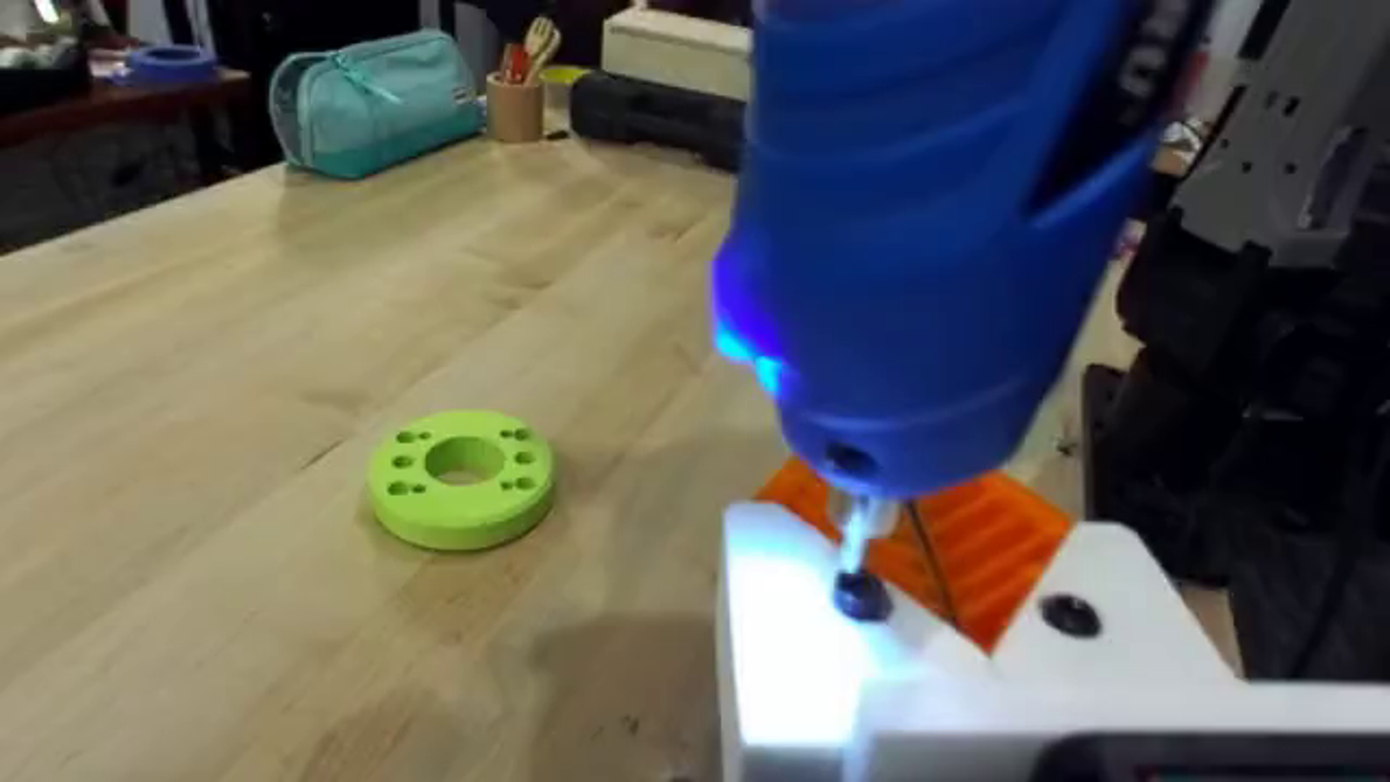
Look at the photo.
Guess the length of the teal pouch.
21.2 centimeters.
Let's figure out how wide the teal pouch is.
11.7 centimeters.
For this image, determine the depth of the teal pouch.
72.0 centimeters.
